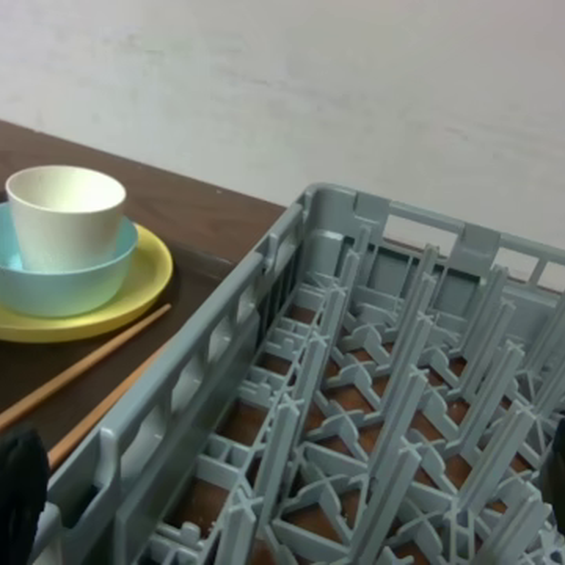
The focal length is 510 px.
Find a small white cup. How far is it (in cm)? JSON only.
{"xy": [66, 198], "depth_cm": 36.9}
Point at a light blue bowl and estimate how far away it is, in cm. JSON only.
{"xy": [46, 295], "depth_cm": 34.5}
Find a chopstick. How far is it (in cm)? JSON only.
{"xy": [14, 413], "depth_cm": 28.7}
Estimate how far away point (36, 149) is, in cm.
64.5
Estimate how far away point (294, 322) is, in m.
0.404
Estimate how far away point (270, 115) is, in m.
0.593
